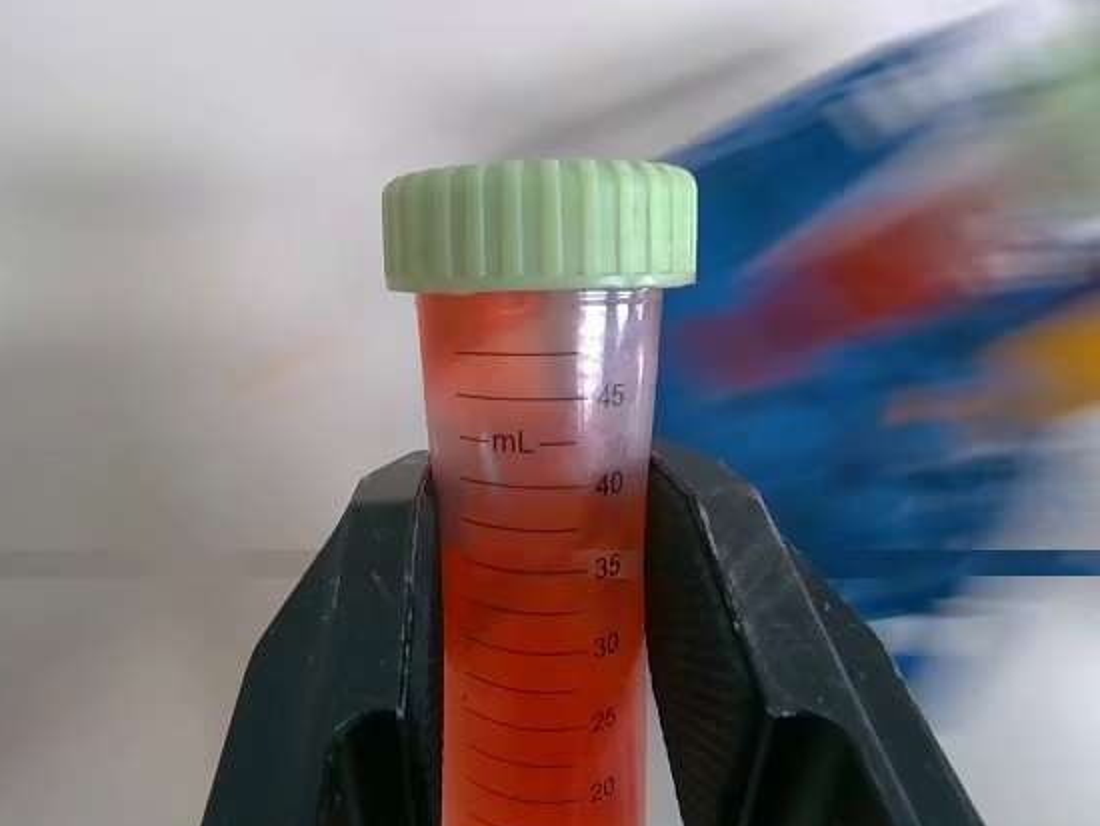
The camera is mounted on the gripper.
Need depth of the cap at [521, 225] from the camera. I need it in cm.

7.5 centimeters.

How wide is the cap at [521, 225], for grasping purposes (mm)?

12 millimeters.

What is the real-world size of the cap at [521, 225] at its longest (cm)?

3.3 centimeters.

